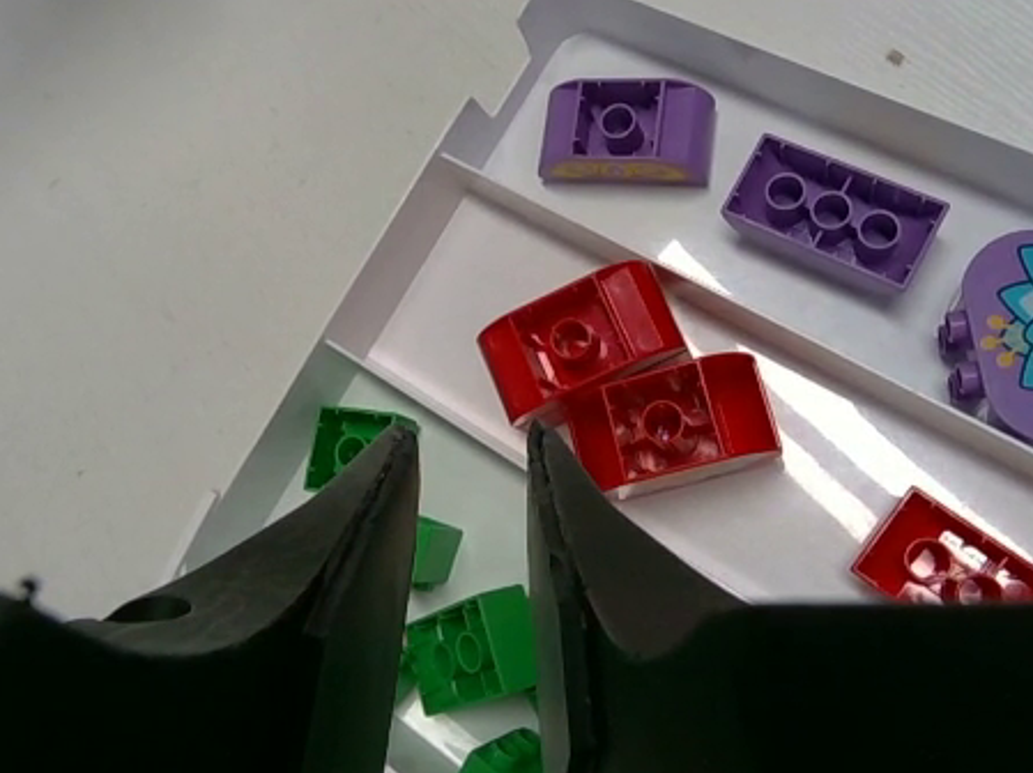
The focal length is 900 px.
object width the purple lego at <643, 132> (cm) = 3.6
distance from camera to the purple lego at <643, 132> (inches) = 12.9
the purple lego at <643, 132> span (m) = 0.060
